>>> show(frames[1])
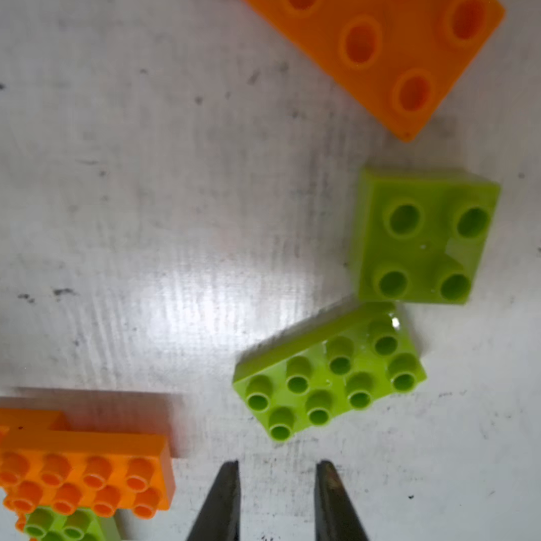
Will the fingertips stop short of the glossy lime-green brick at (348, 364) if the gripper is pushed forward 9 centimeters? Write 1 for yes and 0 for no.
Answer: 0
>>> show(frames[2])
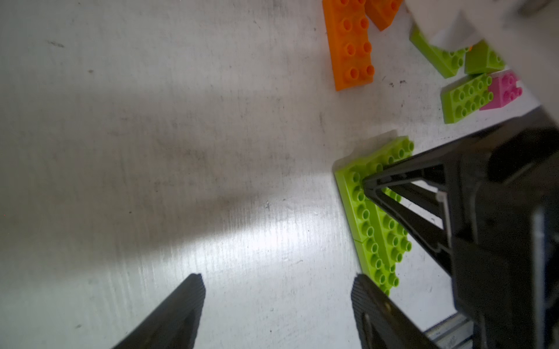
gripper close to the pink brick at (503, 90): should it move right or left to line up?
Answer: Right.
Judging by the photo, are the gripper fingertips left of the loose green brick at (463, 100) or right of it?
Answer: Left.
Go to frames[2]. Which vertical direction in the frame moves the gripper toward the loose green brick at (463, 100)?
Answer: Up.
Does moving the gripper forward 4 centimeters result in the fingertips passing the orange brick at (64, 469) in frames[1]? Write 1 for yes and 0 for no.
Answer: 1
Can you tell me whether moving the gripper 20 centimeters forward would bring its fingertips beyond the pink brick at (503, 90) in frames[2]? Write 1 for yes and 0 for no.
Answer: 1
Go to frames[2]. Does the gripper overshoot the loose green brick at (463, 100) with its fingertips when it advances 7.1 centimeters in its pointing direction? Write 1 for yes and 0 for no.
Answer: 0
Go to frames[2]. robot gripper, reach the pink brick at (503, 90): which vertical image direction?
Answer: Up.
